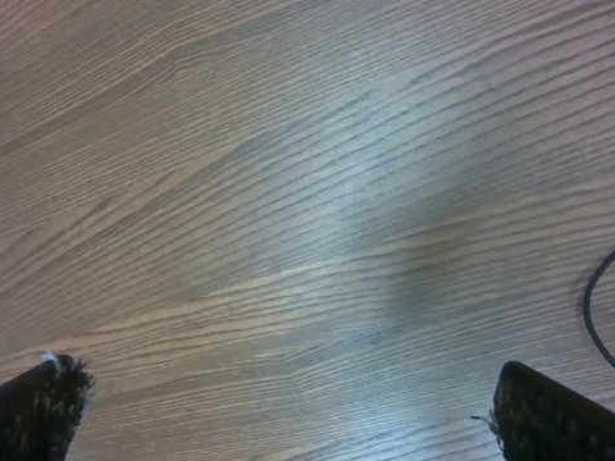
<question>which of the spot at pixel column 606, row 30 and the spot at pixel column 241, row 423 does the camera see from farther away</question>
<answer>The spot at pixel column 241, row 423 is further.</answer>
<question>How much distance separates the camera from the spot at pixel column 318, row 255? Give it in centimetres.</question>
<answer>About 36.2 cm from the camera.</answer>
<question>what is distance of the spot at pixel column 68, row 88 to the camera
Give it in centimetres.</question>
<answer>Its depth is about 39.7 cm.</answer>
